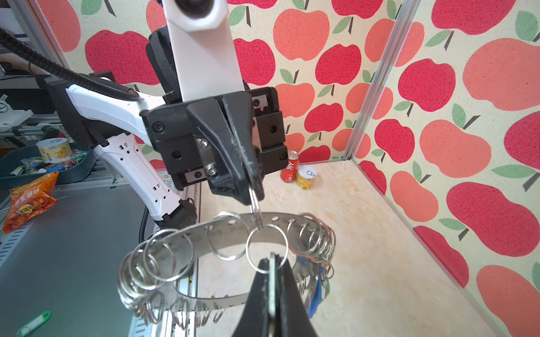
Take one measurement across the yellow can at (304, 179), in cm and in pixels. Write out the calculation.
Real size ≈ 9.1 cm
Endpoints: (302, 188), (309, 165)
Size in pixels = √((309 - 302)² + (188 - 165)²) = 24 px
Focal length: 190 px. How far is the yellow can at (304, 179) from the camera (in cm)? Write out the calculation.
Depth = focal length · real size / size in pixels = 190 · 9.1 / 24 = 72.0 cm
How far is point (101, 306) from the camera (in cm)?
43.1
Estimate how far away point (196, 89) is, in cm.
14.8
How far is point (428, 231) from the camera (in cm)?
64.5
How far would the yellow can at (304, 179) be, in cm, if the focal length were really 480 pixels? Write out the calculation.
Depth = focal length · real size / size in pixels = 480 · 9.1 / 24 = 182.0 cm
